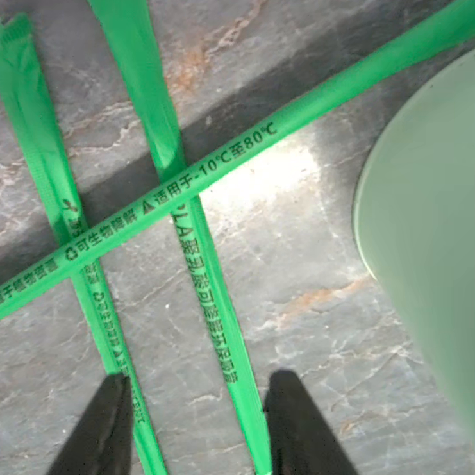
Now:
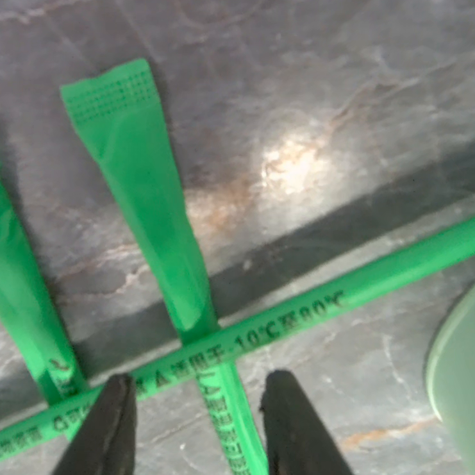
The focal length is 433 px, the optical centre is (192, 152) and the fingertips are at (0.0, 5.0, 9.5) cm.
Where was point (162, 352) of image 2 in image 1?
[147, 193]
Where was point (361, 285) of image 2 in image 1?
[285, 116]
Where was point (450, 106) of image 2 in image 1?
out of view
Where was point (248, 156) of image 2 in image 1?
[203, 26]
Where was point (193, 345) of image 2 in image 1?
[170, 179]
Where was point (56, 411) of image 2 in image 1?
[67, 246]
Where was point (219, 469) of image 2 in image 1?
[198, 332]
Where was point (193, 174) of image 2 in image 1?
[166, 41]
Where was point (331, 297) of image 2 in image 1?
[264, 128]
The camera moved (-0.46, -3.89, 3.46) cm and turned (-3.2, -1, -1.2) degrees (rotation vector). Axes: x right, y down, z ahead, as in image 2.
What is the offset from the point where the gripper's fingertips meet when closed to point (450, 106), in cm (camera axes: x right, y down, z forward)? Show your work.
In image 1: out of view, so can't triangulate
Depth ≈ 7.7 cm
Right of the camera = (x − centre x) × depth ÷ focal length = (450 − 192) × 7.7 ÷ 433 = 4.6 cm
Down from the camera = (y − centre y) × depth ÷ focal length = (106 − 152) × 7.7 ÷ 433 = -0.8 cm
From the fingertips = (right, down, depth) − fingertips = (4.6, -0.8, 7.7) − (0.0, 5.0, 9.5) = (4.6, -5.8, -1.8) cm
If I closed now, would that point be between the fingertips? no
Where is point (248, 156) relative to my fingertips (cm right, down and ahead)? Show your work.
In image 1: (203, 26)
Lens distortion: small, but non-square pixels can throw off triangulation
Depth ≈ 8.0 cm
Right of the camera = (x − centre x) × depth ÷ focal length = (248 − 192) × 8.0 ÷ 433 = 1.0 cm
Down from the camera = (y − centre y) × depth ÷ focal length = (156 − 152) × 8.0 ÷ 433 = 0.1 cm
From the fingertips = (right, down, depth) − fingertips = (1.0, 0.1, 8.0) − (0.0, 5.0, 9.5) = (1.0, -4.9, -1.5) cm
If I closed now, would that point be between the fingertips? no
